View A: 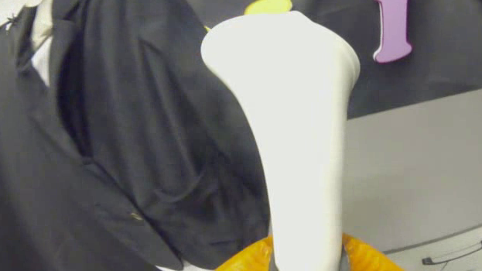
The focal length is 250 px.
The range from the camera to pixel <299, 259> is 3.9 in.
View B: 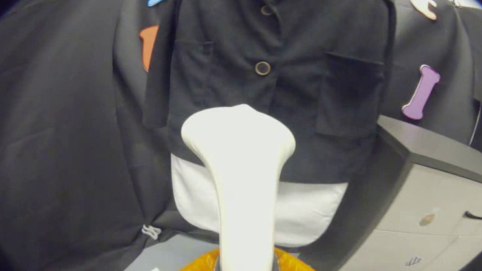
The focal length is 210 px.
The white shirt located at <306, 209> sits 13.2 in from the camera.
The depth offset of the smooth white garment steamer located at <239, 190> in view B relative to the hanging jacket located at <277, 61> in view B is -6.7 in.
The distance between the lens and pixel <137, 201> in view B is 41.7 in.
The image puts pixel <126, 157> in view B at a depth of 38.6 in.
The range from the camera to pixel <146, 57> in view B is 32.8 in.
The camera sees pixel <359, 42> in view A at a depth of 25.2 in.
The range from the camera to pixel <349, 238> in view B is 12.6 in.
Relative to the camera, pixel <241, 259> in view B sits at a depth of 3.6 in.
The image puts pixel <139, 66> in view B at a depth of 33.2 in.
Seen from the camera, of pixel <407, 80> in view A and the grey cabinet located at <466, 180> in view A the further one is pixel <407, 80> in view A.
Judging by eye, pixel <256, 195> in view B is 4.5 in from the camera.
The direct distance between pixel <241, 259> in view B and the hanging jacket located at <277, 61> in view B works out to 11.1 in.
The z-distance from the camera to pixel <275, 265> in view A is 4.0 in.
